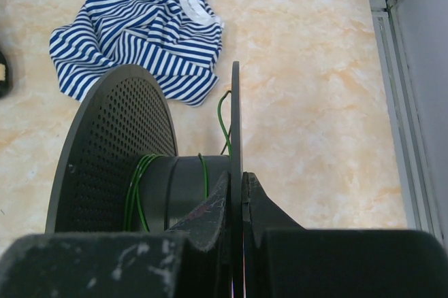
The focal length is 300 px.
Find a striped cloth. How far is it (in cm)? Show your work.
Pixel: (148, 24)
Endpoints: (52, 32), (221, 40)
Size in pixels = √((221 - 52)² + (40 - 32)²) = 169 px
Actual size ≈ 22.7 cm
Distance from the camera = focal length × actual size / size in pixels = 300 × 22.7 / 169 = 40.3 cm
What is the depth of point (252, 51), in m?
0.447
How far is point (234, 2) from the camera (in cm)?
46.7
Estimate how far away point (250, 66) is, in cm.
44.1
